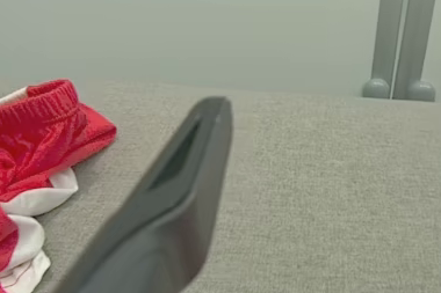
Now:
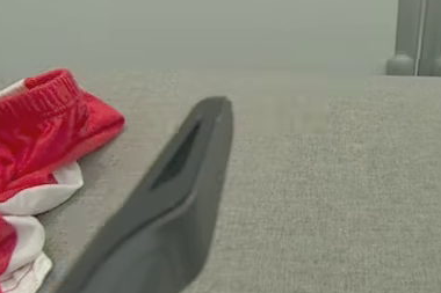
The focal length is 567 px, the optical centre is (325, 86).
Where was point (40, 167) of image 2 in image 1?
[39, 171]
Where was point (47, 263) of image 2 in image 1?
[45, 261]
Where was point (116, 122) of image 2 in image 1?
[109, 132]
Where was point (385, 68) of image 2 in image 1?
[362, 91]
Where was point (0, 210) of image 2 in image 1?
[4, 209]
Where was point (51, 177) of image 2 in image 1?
[48, 181]
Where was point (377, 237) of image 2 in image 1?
[356, 246]
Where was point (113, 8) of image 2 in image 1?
[98, 22]
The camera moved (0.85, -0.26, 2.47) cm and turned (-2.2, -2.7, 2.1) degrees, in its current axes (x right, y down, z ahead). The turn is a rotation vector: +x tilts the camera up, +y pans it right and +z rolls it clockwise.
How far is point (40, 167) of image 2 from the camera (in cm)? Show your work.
In image 1: (39, 171)
Lens distortion: small
With the camera's turn undone = (39, 171) rotated by (2.2, 2.7, -2.1) degrees = (76, 157)
Parallax in x = 76 - 40 = 36 px
Pixels from centre = 76 - 325 = -249 px
Depth = (focal length × move right - pixels from centre × move ahead) / parallax = (567 × 0.85 - (-249) × 2.47) / 36 = (481.95 - (-615.03)) / 36 = 1096.98 / 36 = 30.5 cm
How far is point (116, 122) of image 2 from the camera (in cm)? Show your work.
In image 1: (109, 132)
Lens distortion: small
With the camera's turn undone = (109, 132) rotated by (2.2, 2.7, -2.1) degrees = (141, 117)
Parallax in x = 141 - 116 = 25 px
Pixels from centre = 141 - 325 = -184 px
Depth = (focal length × move right - pixels from centre × move ahead) / parallax = (567 × 0.85 - (-184) × 2.47) / 25 = (481.95 - (-454.48)) / 25 = 936.43 / 25 = 37.5 cm
